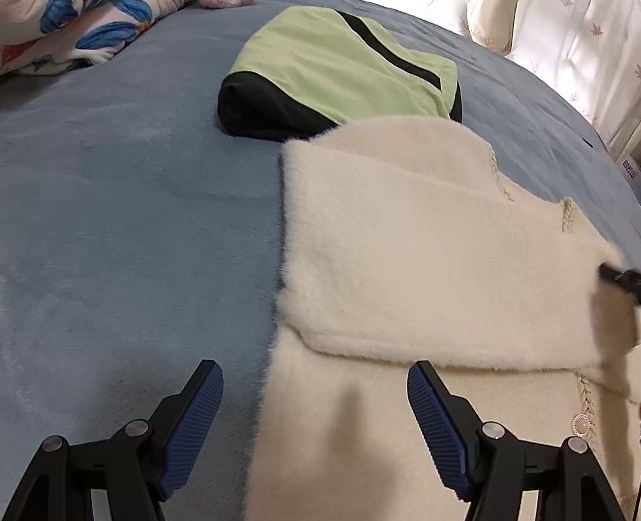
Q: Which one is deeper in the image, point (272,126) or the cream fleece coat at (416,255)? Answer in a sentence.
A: It would be point (272,126).
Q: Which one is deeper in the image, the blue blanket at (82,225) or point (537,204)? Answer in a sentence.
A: It would be point (537,204).
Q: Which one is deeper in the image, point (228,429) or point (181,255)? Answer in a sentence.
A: It would be point (181,255).
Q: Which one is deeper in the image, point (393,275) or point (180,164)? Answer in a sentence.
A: It would be point (180,164).
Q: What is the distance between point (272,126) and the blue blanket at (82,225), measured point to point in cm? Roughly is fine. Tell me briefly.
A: Approximately 19 cm.
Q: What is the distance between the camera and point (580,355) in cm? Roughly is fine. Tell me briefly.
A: Maybe 20 cm.
